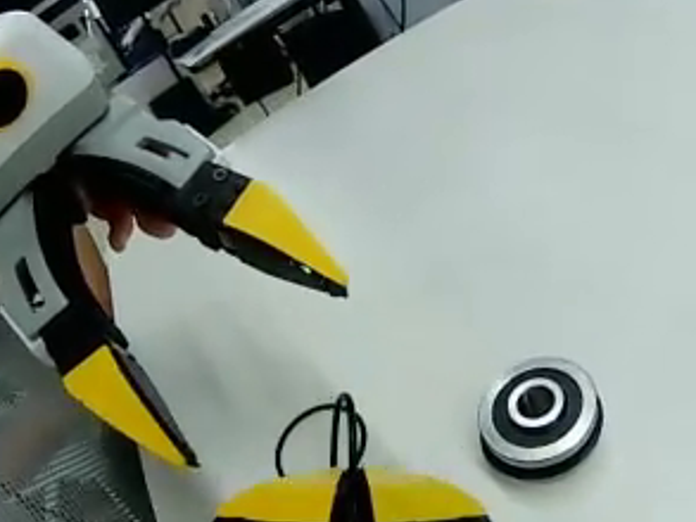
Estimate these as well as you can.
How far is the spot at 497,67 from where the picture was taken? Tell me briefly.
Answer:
425 mm.
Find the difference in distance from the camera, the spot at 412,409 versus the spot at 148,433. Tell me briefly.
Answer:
by 63 mm
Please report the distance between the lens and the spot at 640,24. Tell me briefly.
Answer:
Close to 368 mm.
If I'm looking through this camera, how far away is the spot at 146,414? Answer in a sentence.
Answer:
I'd estimate 139 mm.
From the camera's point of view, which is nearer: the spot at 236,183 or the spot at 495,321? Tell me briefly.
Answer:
Looks like the spot at 236,183.
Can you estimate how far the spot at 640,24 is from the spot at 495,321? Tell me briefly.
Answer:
Around 350 mm, point to point.
